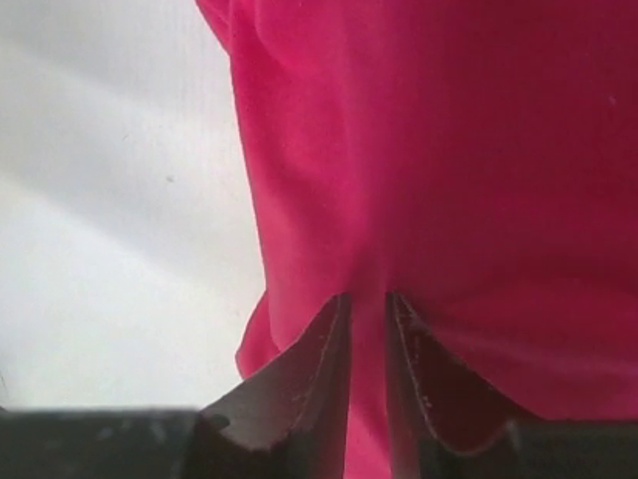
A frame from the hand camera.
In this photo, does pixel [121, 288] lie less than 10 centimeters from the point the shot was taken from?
nope

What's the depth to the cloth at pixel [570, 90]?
about 10.4 centimeters

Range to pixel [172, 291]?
about 26.7 centimeters

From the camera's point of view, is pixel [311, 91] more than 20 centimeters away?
nope

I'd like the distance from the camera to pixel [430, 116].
about 11.6 centimeters

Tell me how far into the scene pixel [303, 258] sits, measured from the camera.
about 15.2 centimeters

